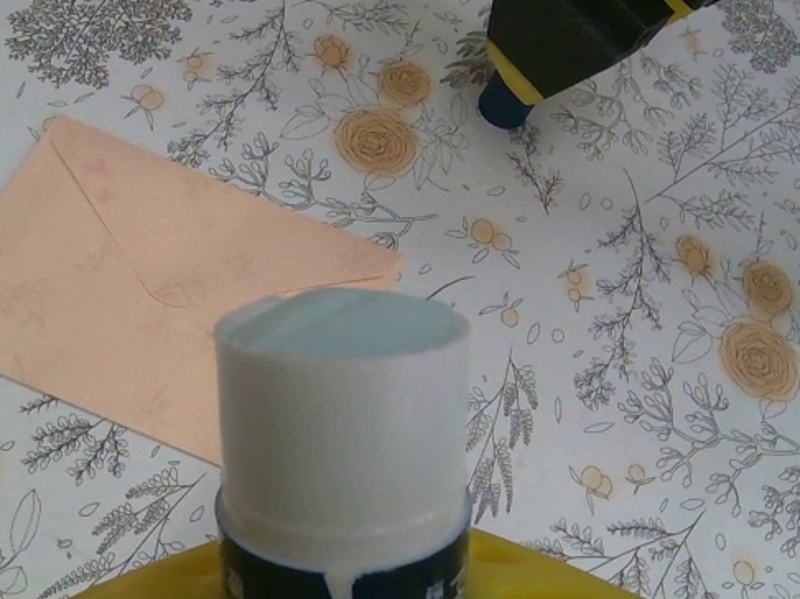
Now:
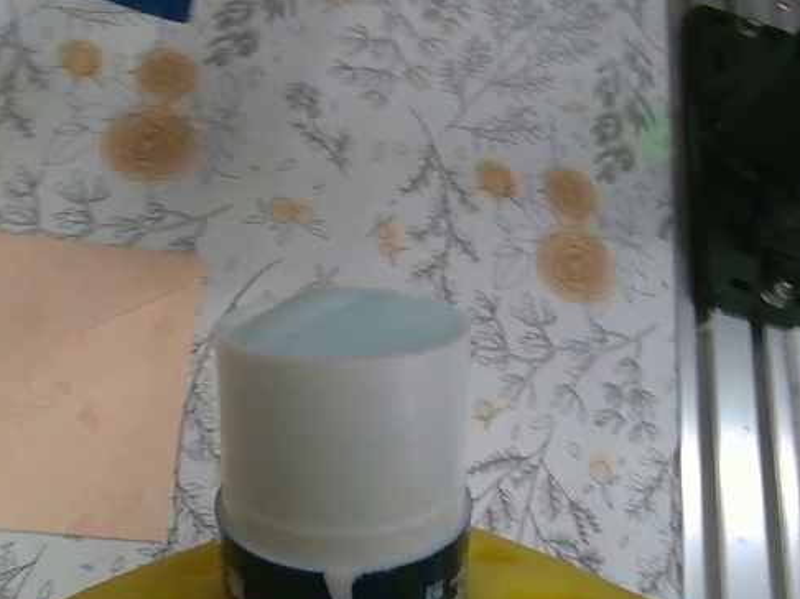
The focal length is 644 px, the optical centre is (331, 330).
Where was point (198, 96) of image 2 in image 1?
[428, 109]
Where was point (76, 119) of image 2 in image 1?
[317, 104]
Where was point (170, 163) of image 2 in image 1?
[390, 163]
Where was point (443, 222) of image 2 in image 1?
[633, 284]
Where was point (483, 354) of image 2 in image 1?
[647, 420]
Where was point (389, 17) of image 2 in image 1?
[620, 79]
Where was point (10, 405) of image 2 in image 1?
[206, 339]
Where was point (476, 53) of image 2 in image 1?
[699, 131]
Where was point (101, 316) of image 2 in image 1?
[301, 283]
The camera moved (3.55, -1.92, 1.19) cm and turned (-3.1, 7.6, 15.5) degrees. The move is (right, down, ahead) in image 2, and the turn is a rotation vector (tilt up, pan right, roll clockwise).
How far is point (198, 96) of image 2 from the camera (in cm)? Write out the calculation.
Same point in image 1: (428, 109)
Lens distortion: small
Without the rotation = (428, 109) rotated by (3.1, -7.6, -15.5) degrees = (276, 64)
Disparity in x = 276 − 198 = 78 px
Pixels from centre = 276 − 331 = -55 px
Depth = (focal length × move right − pixels from centre × move ahead) ÷ disparity = (644 × 3.55 − (-55) × 1.19) ÷ 78 = (2286.2 − (-65.45)) ÷ 78 = 2351.65 ÷ 78 = 30.1 cm
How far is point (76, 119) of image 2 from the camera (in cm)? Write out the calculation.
Same point in image 1: (317, 104)
Lens distortion: small
Without the rotation = (317, 104) rotated by (3.1, -7.6, -15.5) degrees = (163, 84)
Disparity in x = 163 − 76 = 87 px
Pixels from centre = 163 − 331 = -168 px
Depth = (focal length × move right − pixels from centre × move ahead) ÷ disparity = (644 × 3.55 − (-168) × 1.19) ÷ 87 = (2286.2 − (-199.92)) ÷ 87 = 2486.12 ÷ 87 = 28.6 cm
